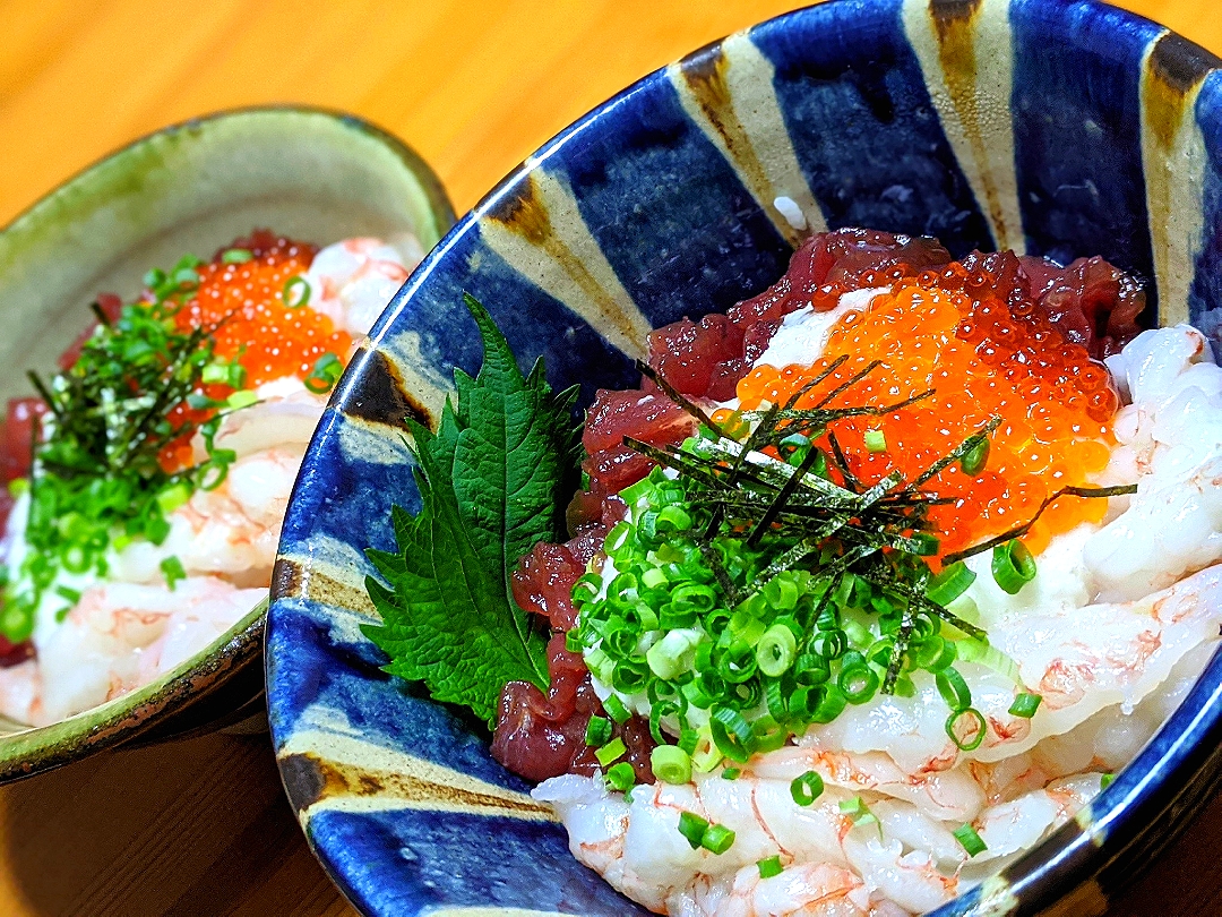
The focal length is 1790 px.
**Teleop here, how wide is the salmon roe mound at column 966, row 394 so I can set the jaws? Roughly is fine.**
Around 2 inches across.

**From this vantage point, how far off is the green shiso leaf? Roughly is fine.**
Its depth is about 10 inches.

